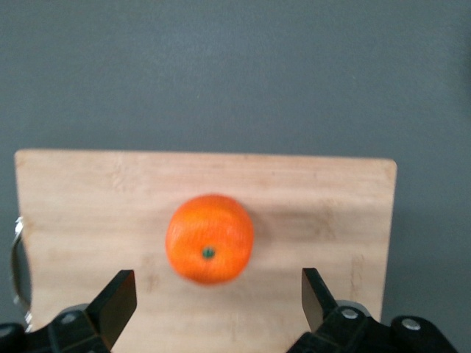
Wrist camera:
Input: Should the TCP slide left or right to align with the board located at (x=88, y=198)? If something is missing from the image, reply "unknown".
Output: Left, that's it.
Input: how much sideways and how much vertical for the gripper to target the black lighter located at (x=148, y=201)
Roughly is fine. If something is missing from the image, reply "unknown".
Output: unknown
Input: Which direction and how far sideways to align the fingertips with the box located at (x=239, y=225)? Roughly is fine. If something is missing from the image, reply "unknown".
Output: unknown
